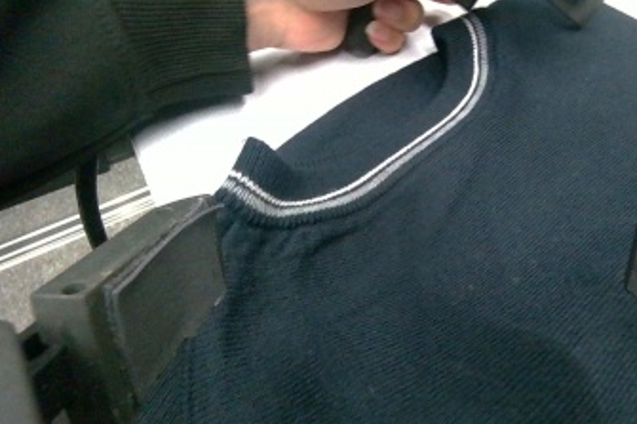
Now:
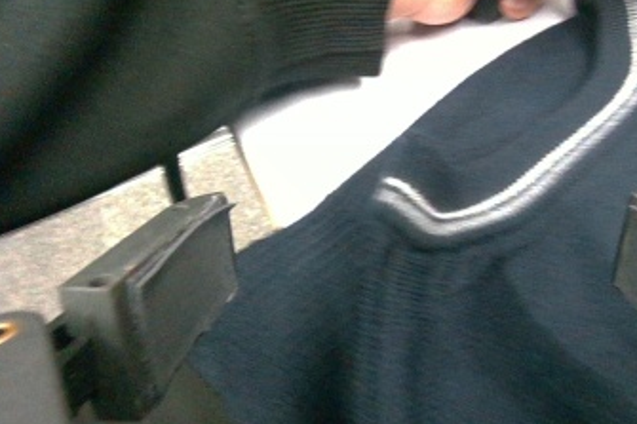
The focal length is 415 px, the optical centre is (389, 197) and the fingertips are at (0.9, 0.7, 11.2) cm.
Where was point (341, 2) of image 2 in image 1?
[205, 33]
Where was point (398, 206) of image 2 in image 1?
[236, 192]
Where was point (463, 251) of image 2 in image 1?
[296, 230]
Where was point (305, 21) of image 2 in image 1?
[173, 47]
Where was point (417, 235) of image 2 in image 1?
[254, 215]
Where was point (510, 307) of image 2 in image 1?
[335, 273]
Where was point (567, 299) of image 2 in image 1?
[384, 266]
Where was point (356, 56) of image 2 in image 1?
[226, 75]
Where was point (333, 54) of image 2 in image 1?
[206, 74]
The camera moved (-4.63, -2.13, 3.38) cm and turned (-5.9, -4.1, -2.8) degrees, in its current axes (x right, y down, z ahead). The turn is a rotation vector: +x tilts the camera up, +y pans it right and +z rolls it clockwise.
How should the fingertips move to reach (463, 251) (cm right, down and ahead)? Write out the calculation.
In image 1: (296, 230)
Lens distortion: small
With the camera's turn undone = (296, 230) rotated by (5.9, 4.1, 2.8) degrees = (327, 183)
Parallax in x = 327 - 463 = -136 px
Pixels from centre = 327 - 389 = -62 px
Depth = (focal length × move right - pixels from centre × move ahead) / parallax = (415 × (-4.63) - (-62) × 3.38) / (-136) = (-1921.45 - (-209.56)) / (-136) = -1711.89 / (-136) = 12.6 cm
Right of the camera = (x - centre x) × depth / focal length = (463 - 389) × 12.6 / 415 = 2.2 cm
Down from the camera = (y - centre y) × depth / focal length = (251 - 197) × 12.6 / 415 = 1.6 cm
Offset = (right, down, depth) - fingertips = (2.2, 1.6, 12.6) - (0.9, 0.7, 11.2) = (1.3, 0.9, 1.4) cm
Is that point where the fingertips would close? maybe
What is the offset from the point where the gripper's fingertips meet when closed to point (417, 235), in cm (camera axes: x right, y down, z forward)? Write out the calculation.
In image 1: (254, 215)
Lens distortion: small
With the camera's turn undone = (254, 215) rotated by (5.9, 4.1, 2.8) degrees = (286, 167)
Parallax in x = 286 - 417 = -131 px
Pixels from centre = 286 - 389 = -103 px
Depth = (focal length × move right - pixels from centre × move ahead) / parallax = (415 × (-4.63) - (-103) × 3.38) / (-131) = (-1921.45 - (-348.14)) / (-131) = -1573.31 / (-131) = 12.0 cm
Right of the camera = (x - centre x) × depth / focal length = (417 - 389) × 12.0 / 415 = 0.8 cm
Down from the camera = (y - centre y) × depth / focal length = (235 - 197) × 12.0 / 415 = 1.1 cm
Offset = (right, down, depth) - fingertips = (0.8, 1.1, 12.0) - (0.9, 0.7, 11.2) = (-0.1, 0.4, 0.8) cm
Is that point where the fingertips would close? maybe
